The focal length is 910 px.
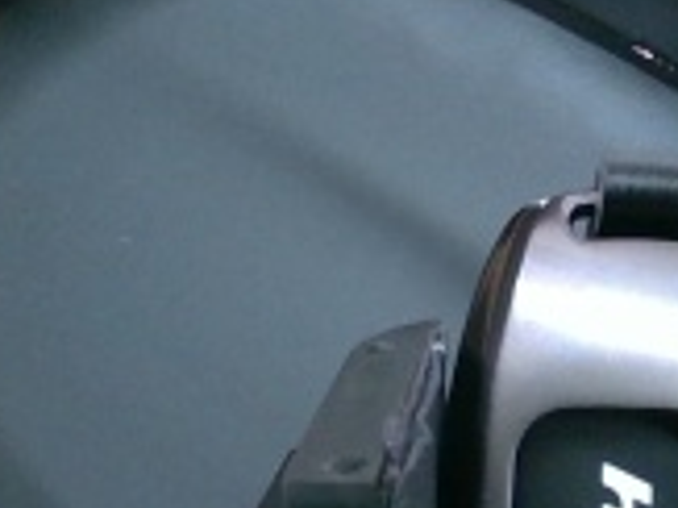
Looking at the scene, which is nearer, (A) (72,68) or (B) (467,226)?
(B) (467,226)

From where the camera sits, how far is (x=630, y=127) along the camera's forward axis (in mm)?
173

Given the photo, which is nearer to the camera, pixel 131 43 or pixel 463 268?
pixel 463 268

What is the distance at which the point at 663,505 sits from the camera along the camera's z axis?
0.080 m

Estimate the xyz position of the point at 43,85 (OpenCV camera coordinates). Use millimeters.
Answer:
(-57, -33, 204)

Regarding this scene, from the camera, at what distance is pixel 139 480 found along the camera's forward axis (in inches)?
6.87

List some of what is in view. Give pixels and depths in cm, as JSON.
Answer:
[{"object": "black oval tray", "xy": [89, 260], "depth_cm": 19.0}]

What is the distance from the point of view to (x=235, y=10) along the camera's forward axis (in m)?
0.200

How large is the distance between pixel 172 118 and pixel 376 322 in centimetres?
6.0

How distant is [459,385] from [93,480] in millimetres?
104

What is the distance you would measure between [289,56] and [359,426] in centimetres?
12.8

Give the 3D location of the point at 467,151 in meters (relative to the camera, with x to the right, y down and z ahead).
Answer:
(0.026, -0.020, 0.179)

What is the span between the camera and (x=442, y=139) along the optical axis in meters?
0.181

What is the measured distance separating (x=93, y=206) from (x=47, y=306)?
2.1cm

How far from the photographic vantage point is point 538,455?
0.084m

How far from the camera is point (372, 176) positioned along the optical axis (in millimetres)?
182

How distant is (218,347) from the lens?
0.179 metres
